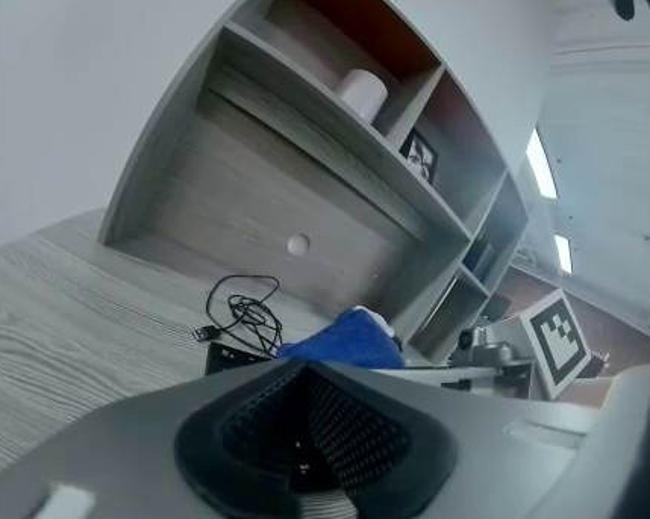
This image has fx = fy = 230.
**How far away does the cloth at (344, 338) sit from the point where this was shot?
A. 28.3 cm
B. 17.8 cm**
B

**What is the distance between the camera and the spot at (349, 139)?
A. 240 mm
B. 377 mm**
B

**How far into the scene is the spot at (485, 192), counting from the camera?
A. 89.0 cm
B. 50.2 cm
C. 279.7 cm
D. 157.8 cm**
B

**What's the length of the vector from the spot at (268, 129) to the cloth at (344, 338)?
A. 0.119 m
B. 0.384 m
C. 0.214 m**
B

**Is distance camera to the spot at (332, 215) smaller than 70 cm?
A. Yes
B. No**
A

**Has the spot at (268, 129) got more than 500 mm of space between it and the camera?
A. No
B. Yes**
A

